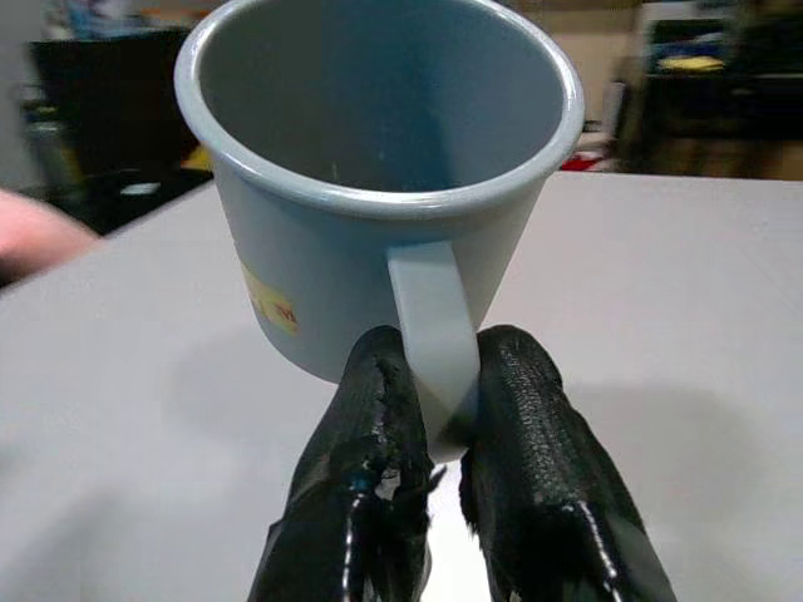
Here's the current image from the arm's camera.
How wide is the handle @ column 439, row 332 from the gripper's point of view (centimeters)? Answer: Approx. 1.1cm
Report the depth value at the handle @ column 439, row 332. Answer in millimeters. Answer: Approx. 81mm
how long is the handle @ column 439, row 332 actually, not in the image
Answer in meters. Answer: Approx. 0.035m
